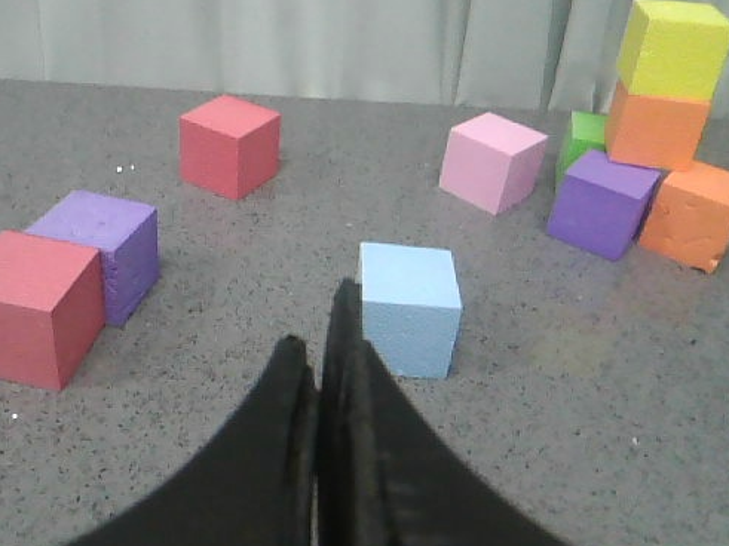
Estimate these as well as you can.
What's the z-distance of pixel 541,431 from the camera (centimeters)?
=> 44.0 cm
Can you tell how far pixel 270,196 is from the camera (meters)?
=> 0.618 m
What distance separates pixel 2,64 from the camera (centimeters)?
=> 74.6 cm
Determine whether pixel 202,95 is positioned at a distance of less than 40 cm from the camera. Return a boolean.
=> false
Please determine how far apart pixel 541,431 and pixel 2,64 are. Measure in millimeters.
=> 653 mm
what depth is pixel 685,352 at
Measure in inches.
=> 20.2 in
